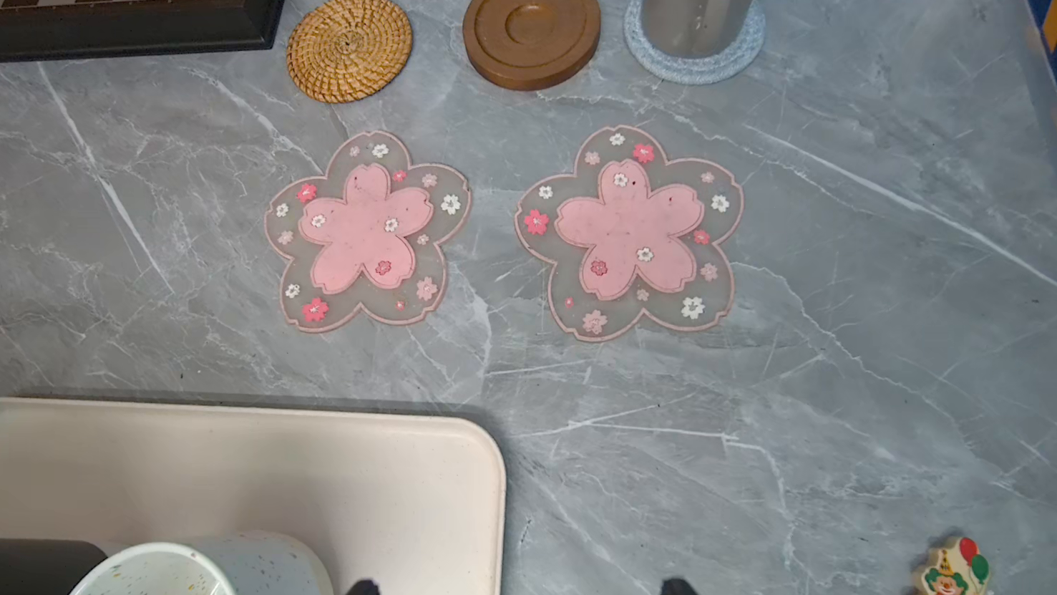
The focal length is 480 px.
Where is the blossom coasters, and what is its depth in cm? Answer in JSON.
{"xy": [368, 229], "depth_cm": 35.1}
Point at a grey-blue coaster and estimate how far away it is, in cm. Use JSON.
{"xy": [698, 71], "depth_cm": 35.9}
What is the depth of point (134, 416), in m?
0.324
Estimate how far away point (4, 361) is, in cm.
35.2
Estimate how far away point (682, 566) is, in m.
0.268
